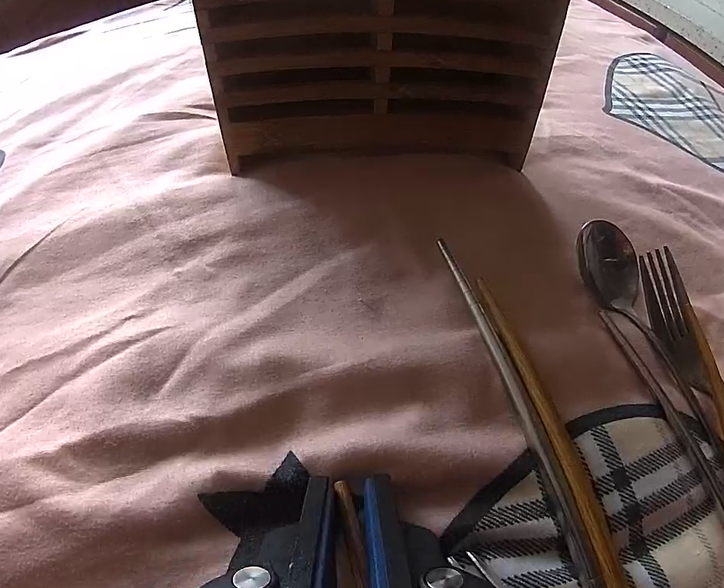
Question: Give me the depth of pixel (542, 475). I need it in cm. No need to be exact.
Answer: roughly 12 centimeters

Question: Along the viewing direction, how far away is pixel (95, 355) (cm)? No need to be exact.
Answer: roughly 14 centimeters

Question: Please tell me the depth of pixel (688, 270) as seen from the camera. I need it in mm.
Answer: roughly 181 millimeters

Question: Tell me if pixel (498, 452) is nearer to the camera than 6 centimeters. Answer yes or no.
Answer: no

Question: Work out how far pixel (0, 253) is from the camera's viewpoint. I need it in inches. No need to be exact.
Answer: roughly 7 inches

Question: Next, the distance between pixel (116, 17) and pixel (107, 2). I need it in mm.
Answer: roughly 805 millimeters

